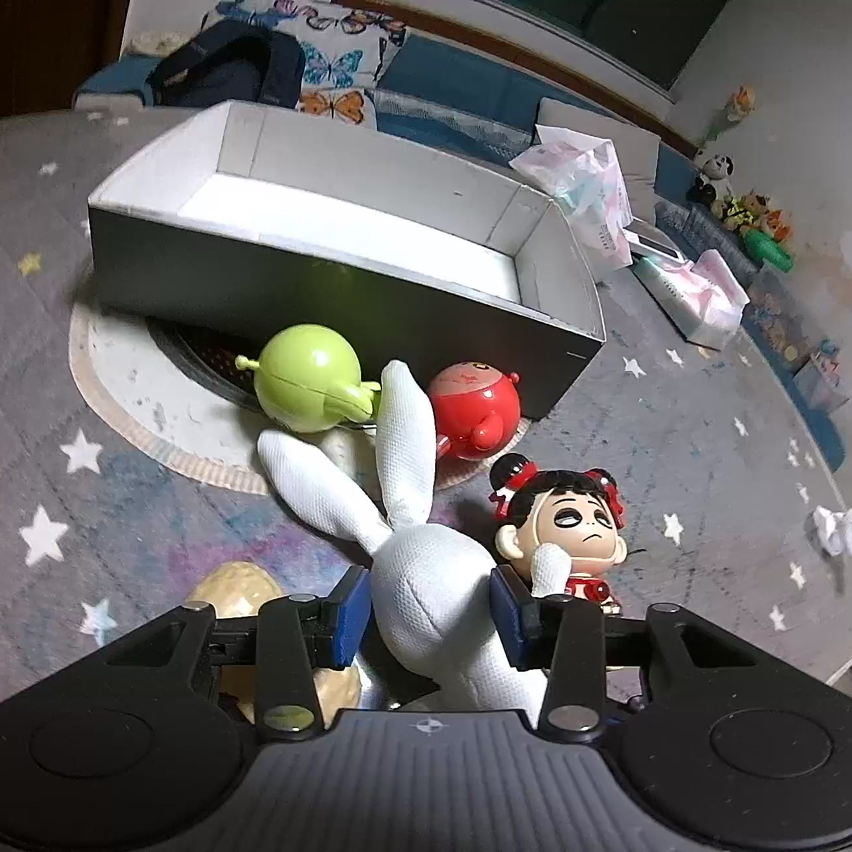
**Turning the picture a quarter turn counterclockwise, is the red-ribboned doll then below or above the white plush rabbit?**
above

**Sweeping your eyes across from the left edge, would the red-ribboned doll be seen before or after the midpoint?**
after

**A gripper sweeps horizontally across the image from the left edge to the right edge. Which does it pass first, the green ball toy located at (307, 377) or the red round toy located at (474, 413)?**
the green ball toy

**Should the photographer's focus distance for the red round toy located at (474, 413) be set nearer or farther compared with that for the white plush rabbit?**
farther

